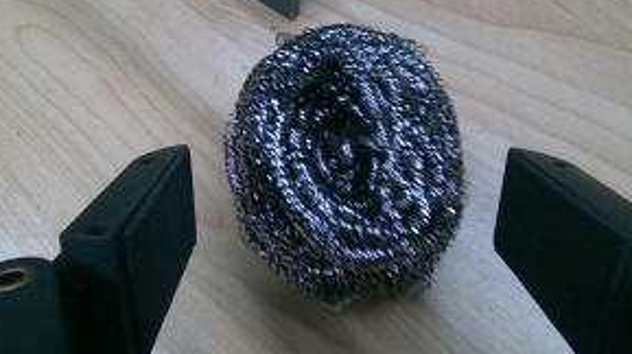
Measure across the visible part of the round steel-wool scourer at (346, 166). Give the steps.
Physical size ~ 6.3 cm
Endpoints: (311, 28), (378, 293)
Apparent size = sqrt((378 - 311)**2 + (293 - 28)**2) = 273 px
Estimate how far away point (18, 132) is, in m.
0.148
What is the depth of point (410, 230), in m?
0.091
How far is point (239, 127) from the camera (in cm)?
10.2
